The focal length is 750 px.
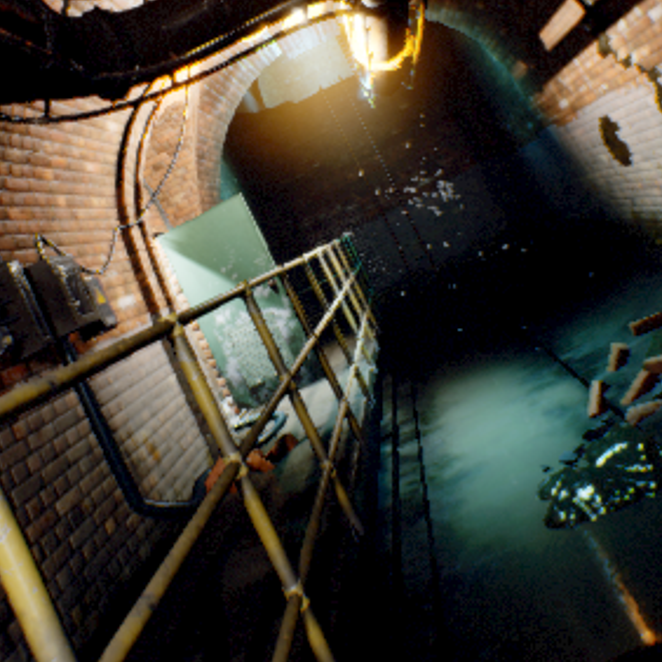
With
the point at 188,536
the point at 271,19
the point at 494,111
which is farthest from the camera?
the point at 494,111

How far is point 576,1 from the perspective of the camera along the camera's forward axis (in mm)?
6342

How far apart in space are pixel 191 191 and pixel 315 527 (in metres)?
5.96

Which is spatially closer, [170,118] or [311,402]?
[311,402]

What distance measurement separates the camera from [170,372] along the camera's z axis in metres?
6.30

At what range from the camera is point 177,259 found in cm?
805

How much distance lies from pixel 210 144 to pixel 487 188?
262 inches

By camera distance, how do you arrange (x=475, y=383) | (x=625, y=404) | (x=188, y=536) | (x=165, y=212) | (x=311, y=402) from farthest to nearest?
(x=475, y=383), (x=165, y=212), (x=311, y=402), (x=625, y=404), (x=188, y=536)

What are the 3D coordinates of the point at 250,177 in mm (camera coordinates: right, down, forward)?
(-1598, -3025, 14208)

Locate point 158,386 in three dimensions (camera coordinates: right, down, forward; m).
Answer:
(-1.37, 0.40, 5.95)

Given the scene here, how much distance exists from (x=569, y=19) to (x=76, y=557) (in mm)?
6039

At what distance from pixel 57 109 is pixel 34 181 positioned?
616 mm

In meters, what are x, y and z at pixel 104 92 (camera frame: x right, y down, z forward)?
(-1.31, -1.37, 4.07)

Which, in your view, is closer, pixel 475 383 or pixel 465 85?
pixel 475 383

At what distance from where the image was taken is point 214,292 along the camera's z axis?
8.03m

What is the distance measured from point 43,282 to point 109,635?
6.34 feet

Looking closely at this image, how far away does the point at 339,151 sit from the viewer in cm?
1437

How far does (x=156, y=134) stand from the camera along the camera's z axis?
7.76 m

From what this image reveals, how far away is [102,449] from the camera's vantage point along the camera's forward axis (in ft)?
15.4

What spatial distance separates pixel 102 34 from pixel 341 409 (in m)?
2.66

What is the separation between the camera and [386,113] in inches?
558

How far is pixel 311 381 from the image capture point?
7.99m

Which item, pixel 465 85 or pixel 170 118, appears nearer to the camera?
pixel 170 118
